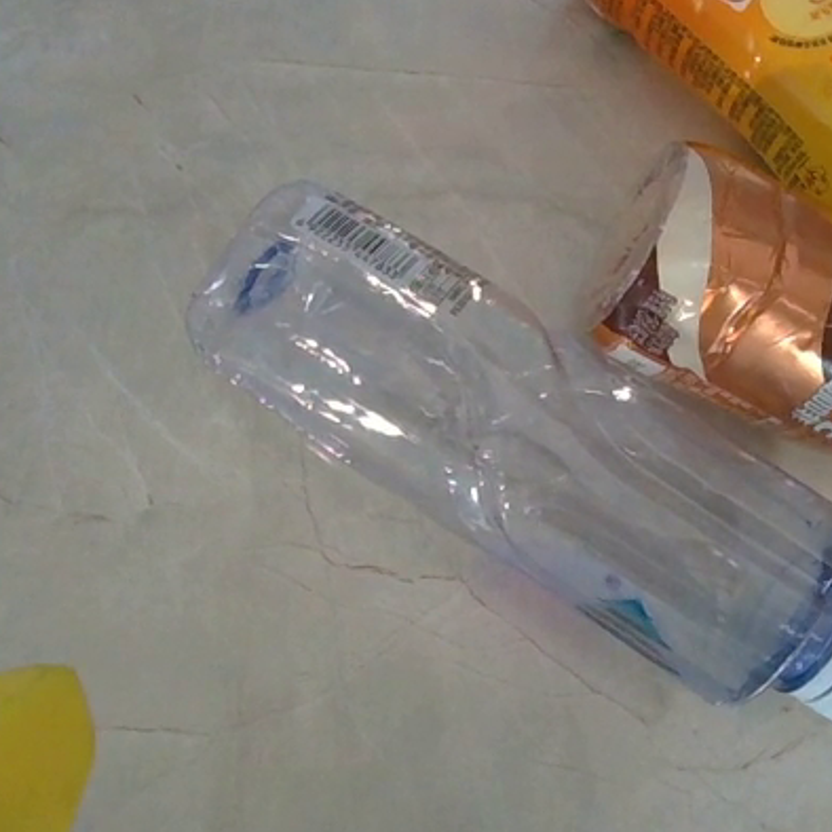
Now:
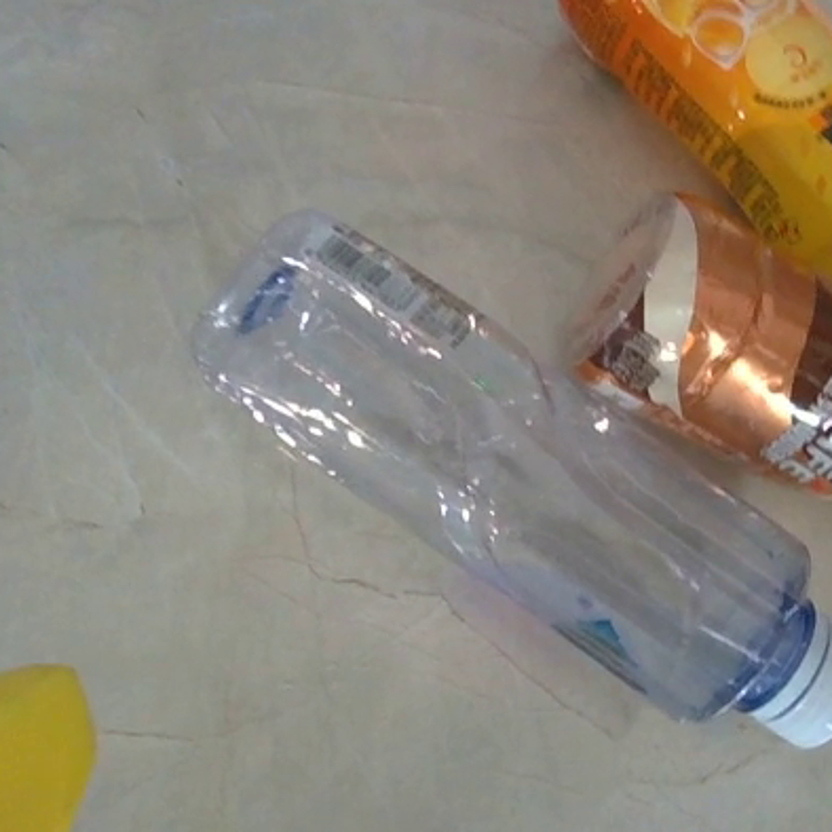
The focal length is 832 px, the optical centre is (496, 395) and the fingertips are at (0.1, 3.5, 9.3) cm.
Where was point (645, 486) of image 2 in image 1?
[669, 455]
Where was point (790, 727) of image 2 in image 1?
out of view
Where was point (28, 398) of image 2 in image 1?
[33, 391]
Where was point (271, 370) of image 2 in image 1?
[274, 352]
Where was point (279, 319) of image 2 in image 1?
[279, 299]
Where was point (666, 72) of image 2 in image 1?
[677, 21]
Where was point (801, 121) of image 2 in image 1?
[822, 60]
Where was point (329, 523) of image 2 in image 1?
[341, 508]
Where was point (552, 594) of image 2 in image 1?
[575, 573]
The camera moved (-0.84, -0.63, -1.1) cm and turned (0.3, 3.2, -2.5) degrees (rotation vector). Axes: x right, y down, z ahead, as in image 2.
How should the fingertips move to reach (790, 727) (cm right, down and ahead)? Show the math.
Match in image 1: out of view, so can't triangulate
Depth by eye ≈ 19.9 cm
Right of the camera = (x − centre x) × depth ÷ focal length = (790 − 496) × 19.9 ÷ 832 = 7.0 cm
Down from the camera = (y − centre y) × depth ÷ focal length = (727 − 395) × 19.9 ÷ 832 = 7.9 cm
Offset = (right, down, depth) − fingertips = (7.0, 7.9, 19.9) − (0.1, 3.5, 9.3) = (6.9, 4.4, 10.6) cm
If I closed now, would that point be between the fingertips? no
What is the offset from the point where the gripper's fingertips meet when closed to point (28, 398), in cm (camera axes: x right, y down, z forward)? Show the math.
Match in image 1: (33, 391)
Lens distortion: small
Corrected for the turn = (33, 391) rotated by (-0.3, -3.2, 2.5) degrees = (-29, 373)
Disparity in x = -29 − 28 = -57 px
Pixels from centre = -29 − 496 = -525 px
Depth = (focal length × move right − pixels from centre × move ahead) ÷ disparity = (832 × (-0.84) − (-525) × (-1.1)) ÷ (-57) = (-698.88 − 577.5) ÷ (-57) = -1276.38 ÷ (-57) = 22.4 cm
Right of the camera = (x − centre x) × depth ÷ focal length = (28 − 496) × 22.4 ÷ 832 = -12.6 cm
Down from the camera = (y − centre y) × depth ÷ focal length = (398 − 395) × 22.4 ÷ 832 = 0.1 cm
Offset = (right, down, depth) − fingertips = (-12.6, 0.1, 22.4) − (0.1, 3.5, 9.3) = (-12.7, -3.4, 13.1) cm
If I closed now, would that point be between the fingertips? no
